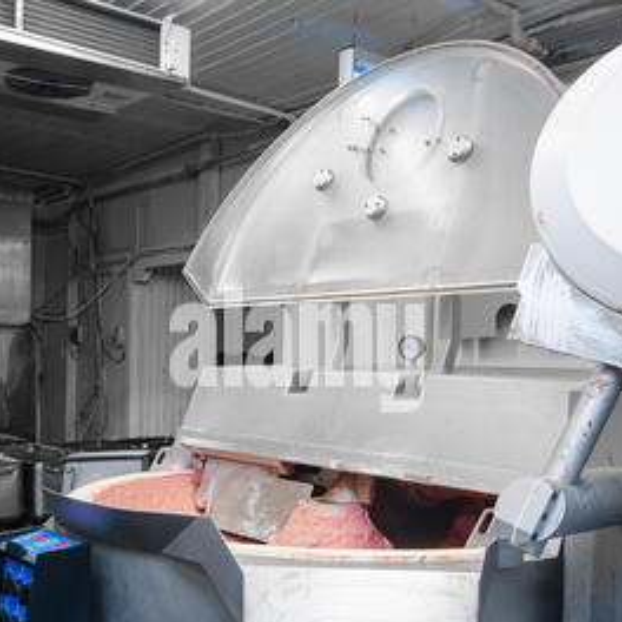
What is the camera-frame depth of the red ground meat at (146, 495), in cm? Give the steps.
Edges: (94, 493), (197, 492)
Real size across the view ≈ 28.7 cm
Apparent size = √((197 - 94)² + (493 - 492)²) = 103 px
Focal length ≈ 750 px
Distance from the camera = focal length · real size / apparent size = 750 · 28.7 / 103 = 209.0 cm
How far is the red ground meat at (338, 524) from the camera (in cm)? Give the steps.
Edges: (271, 540), (392, 548)
Real size across the view ≈ 26.7 cm
Apparent size = √((392 - 271)² + (548 - 540)²) = 121 px
Distance from the camera = focal length · real size / apparent size = 750 · 26.7 / 121 = 165.5 cm
